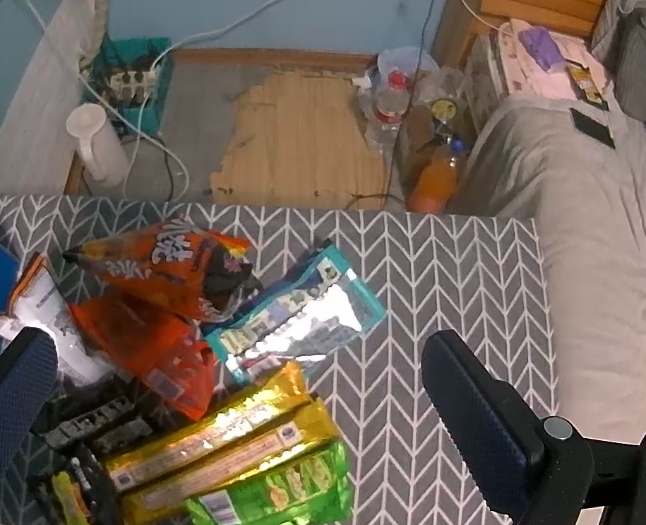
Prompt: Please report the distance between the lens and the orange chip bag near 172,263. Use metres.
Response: It's about 0.332 m away.

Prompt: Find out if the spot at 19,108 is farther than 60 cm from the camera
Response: yes

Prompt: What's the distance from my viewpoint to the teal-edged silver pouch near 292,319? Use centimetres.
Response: It's about 40.8 cm away.

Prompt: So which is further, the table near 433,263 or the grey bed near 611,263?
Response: The farther one is the grey bed.

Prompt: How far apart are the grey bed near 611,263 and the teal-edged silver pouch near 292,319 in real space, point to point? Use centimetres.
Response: I get 75.7 cm.

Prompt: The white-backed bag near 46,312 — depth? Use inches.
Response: Maybe 11.8 in.

